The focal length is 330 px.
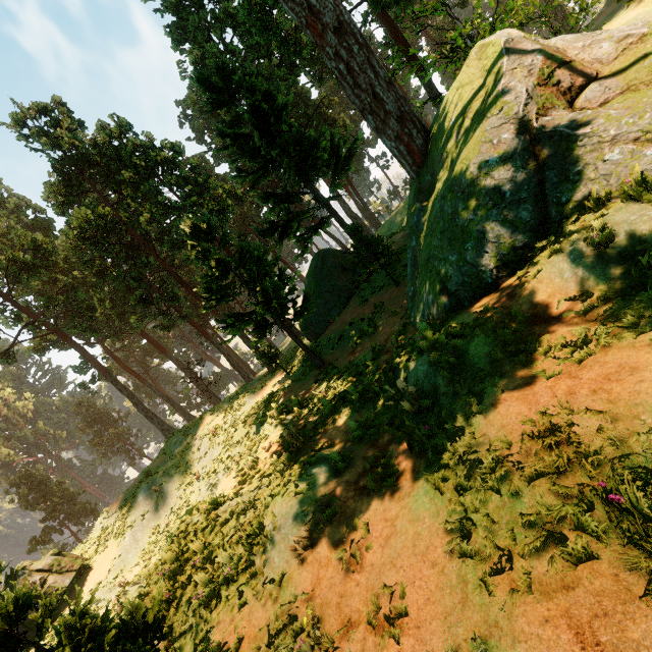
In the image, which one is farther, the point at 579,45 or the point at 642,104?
the point at 579,45

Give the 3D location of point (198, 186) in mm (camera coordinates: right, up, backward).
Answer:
(-10761, 11704, -27438)

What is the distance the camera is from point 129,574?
65.0 ft

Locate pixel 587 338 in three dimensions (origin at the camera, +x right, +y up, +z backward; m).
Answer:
(3.61, -0.18, -4.50)

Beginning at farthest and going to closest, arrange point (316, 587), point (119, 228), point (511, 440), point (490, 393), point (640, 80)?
point (119, 228)
point (640, 80)
point (316, 587)
point (490, 393)
point (511, 440)

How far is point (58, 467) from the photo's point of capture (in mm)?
69625

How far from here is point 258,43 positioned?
3319 cm

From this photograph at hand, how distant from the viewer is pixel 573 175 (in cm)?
617

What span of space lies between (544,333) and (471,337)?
125 cm

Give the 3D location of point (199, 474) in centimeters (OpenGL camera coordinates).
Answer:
(-885, -1034, -2273)

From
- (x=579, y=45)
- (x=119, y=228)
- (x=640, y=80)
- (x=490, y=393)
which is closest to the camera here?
(x=490, y=393)

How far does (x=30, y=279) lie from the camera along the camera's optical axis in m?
27.8

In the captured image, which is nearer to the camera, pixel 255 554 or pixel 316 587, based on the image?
pixel 316 587

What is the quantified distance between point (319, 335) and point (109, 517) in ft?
76.5

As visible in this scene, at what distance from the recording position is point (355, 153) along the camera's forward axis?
18.7 metres

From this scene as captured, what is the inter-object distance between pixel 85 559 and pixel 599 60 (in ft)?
120

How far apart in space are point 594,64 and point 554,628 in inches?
406

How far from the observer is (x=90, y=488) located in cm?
7144

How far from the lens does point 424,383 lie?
270 inches

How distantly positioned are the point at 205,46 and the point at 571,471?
43.3 meters

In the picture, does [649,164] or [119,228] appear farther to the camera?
[119,228]

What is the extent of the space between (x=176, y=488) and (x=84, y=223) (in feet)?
65.4

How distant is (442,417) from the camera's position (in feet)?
19.2
